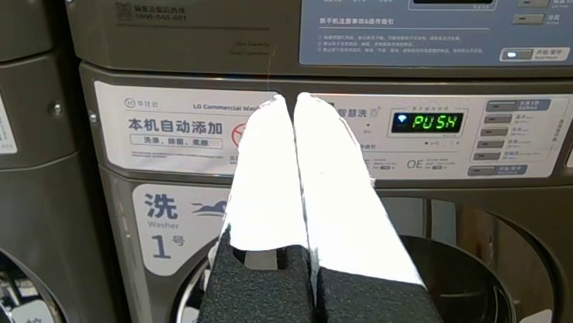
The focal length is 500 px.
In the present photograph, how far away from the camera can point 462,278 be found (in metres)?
0.70

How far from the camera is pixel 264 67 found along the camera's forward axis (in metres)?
0.47

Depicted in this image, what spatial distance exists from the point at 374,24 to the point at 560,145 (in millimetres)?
260

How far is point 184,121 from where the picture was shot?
0.51 m

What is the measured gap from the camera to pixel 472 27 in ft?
1.50

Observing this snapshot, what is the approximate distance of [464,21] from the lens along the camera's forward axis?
1.491 ft

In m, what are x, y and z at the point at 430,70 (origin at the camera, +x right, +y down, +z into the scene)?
(0.134, -0.087, 0.483)

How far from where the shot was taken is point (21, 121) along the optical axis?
0.53 meters

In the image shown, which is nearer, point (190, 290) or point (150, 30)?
point (150, 30)

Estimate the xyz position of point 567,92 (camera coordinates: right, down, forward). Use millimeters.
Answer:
(277, -69, 516)

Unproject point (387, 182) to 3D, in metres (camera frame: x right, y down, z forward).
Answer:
(0.107, 0.022, 0.561)

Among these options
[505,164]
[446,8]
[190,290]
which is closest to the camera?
[446,8]

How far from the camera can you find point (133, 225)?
60.6 cm

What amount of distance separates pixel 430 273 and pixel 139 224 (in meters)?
0.39

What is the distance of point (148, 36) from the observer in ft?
1.50

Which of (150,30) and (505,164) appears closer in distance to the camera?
(150,30)

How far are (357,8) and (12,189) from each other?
44.5 cm

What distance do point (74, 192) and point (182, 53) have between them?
0.870ft

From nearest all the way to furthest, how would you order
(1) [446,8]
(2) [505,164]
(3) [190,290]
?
(1) [446,8] < (2) [505,164] < (3) [190,290]

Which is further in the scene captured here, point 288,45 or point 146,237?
point 146,237

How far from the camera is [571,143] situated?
55.9cm

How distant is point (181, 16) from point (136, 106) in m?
0.11

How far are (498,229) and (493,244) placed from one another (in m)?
0.03
